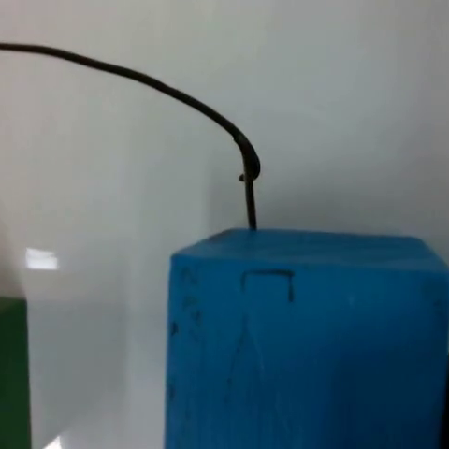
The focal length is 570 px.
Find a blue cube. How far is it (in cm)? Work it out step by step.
Position in the image: (308, 338)
Edge pixels: (168, 338), (447, 344)
Span in the image = sqrt((447 - 168)^2 + (344 - 338)^2) = 279 px
Actual span ≈ 5.0 cm
Depth = focal length * actual span / span in the image = 570 * 5.0 / 279 = 10.2 cm
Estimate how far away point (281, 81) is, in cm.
14.6
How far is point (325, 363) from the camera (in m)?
0.10
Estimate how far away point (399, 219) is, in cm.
14.4
